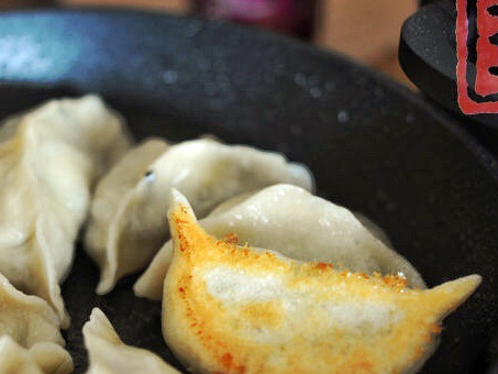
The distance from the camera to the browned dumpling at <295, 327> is 40 cm.
